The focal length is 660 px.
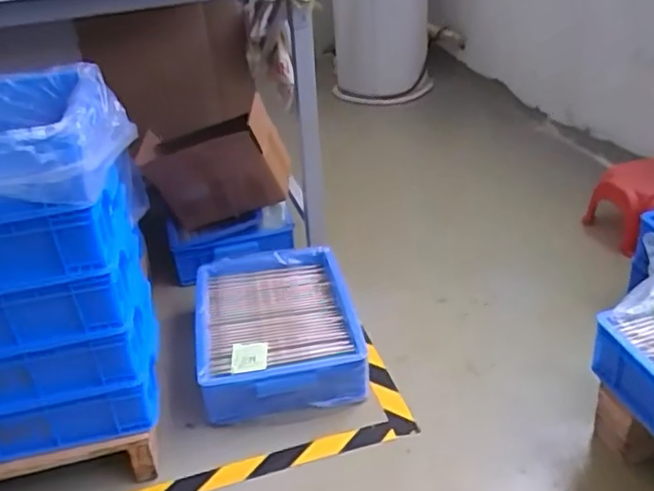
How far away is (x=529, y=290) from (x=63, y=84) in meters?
1.325

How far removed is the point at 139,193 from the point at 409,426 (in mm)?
757

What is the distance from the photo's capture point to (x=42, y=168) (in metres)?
0.830

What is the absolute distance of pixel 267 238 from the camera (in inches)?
66.08

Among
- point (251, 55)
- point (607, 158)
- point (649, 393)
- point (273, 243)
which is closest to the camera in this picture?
point (649, 393)

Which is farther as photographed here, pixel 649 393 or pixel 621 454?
pixel 621 454

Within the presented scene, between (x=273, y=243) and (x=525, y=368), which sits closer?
(x=525, y=368)

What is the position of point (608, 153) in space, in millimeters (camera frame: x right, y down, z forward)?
(897, -294, 2095)

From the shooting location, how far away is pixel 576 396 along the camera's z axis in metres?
1.202

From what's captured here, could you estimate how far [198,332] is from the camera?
4.094 feet

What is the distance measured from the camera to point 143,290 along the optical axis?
1.225 metres

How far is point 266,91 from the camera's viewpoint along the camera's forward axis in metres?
1.938

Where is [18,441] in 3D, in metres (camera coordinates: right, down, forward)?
(-0.495, 0.315, 1.056)

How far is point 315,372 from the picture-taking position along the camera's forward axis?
120.9 cm

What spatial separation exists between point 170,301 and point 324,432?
2.004ft

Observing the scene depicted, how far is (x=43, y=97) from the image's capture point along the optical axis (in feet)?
3.644

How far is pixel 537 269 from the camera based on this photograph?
1861 mm

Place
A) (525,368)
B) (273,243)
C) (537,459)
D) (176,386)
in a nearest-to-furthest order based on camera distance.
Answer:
1. (537,459)
2. (525,368)
3. (176,386)
4. (273,243)

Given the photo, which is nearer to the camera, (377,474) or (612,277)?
(377,474)

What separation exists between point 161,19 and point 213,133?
20.00 inches

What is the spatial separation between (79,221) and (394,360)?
2.369 feet

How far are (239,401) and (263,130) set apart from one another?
30.00 inches

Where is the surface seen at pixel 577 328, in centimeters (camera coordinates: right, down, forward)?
(65.2, 21.5, 170.9)
